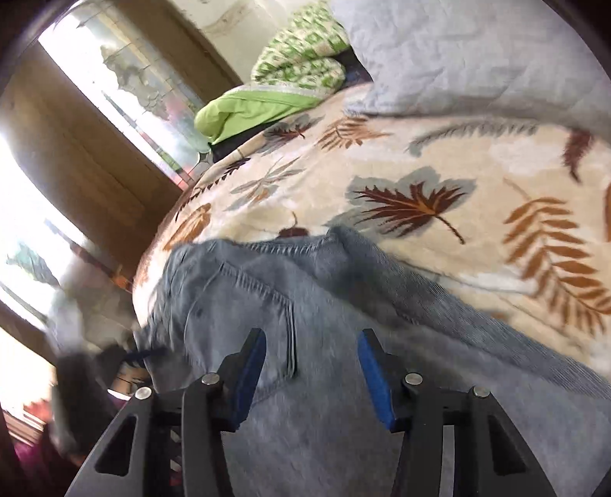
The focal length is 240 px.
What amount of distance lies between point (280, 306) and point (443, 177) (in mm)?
224

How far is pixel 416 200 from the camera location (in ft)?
0.747

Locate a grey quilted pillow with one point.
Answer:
(479, 55)

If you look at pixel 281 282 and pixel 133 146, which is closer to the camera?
pixel 281 282

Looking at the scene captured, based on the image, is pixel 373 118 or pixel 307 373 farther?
pixel 373 118

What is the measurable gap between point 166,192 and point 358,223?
37.20 inches

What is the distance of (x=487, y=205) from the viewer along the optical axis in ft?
0.596

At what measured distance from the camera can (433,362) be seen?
12.2 centimetres

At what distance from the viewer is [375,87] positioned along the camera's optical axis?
37.6cm

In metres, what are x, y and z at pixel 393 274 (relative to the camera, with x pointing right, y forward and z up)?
(0.068, 0.174, -0.019)

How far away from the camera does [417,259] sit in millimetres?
184

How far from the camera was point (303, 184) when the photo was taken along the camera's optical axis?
33.9 centimetres

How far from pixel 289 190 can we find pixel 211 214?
18.1 centimetres

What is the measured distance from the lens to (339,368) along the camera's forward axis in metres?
0.151

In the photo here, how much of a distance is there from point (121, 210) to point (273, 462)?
101.8 centimetres

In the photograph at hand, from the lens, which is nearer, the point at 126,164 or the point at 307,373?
the point at 307,373

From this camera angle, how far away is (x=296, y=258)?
0.744 feet

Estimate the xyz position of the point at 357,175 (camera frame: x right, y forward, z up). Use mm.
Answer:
(68, 297, 98)
